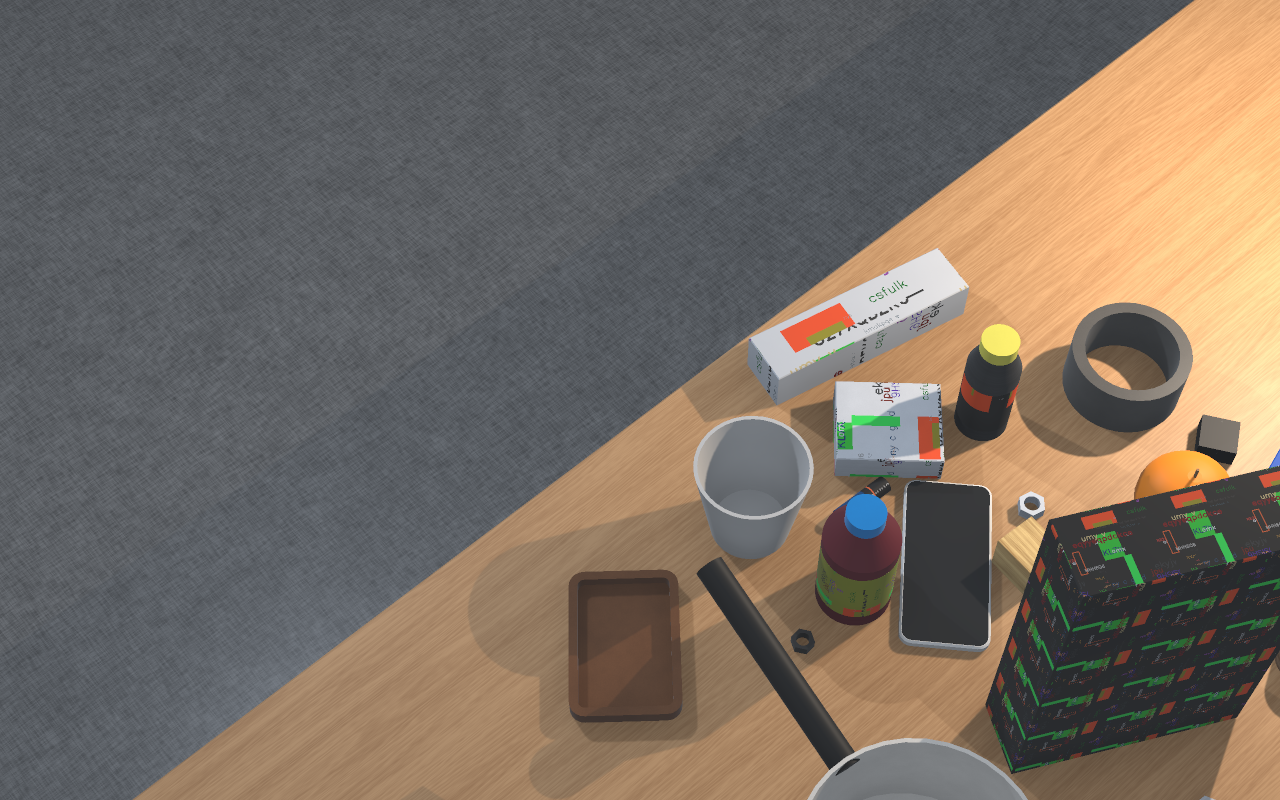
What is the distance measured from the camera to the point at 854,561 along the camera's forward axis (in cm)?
135.6

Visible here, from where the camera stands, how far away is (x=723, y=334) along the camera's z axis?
2.69 m

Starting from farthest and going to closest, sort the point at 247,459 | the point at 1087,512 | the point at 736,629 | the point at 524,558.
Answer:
the point at 247,459 > the point at 524,558 > the point at 736,629 > the point at 1087,512

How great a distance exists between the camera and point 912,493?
1485 millimetres

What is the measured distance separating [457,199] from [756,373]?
1.36m

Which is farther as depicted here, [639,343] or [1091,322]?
[639,343]

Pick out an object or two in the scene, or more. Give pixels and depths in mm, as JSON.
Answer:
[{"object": "nut", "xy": [802, 634], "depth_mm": 1424}, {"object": "bottle", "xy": [858, 561], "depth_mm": 1356}]

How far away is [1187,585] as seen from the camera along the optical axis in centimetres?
114.6

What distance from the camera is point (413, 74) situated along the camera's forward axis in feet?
9.75

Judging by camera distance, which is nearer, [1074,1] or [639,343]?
[639,343]

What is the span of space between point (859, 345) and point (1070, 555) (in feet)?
1.40

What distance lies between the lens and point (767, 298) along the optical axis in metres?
2.72

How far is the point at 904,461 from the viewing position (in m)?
1.48

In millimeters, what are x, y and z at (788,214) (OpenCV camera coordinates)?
(224, -280, 2806)

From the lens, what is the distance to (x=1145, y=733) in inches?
53.70

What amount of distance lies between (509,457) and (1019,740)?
4.425 ft

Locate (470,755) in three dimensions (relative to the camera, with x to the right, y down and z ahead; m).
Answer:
(-0.126, 0.264, 1.382)

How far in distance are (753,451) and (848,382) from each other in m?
0.12
